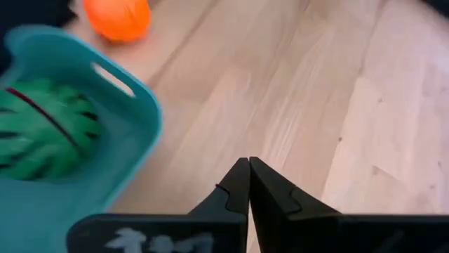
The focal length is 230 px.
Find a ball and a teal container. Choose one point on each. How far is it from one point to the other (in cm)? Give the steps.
Ball: at (119, 17), depth ≈ 18.4 cm
Teal container: at (44, 206), depth ≈ 15.7 cm
Offset across the image ≈ 14.9 cm
Depth offset = 18.4 - 15.7 = 2.7 cm
Distance = √(offset across the image² + depth offset²) = √(14.9² + 2.7²) = 15.1 cm
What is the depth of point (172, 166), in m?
0.187
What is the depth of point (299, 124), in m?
0.229
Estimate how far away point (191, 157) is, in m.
0.193
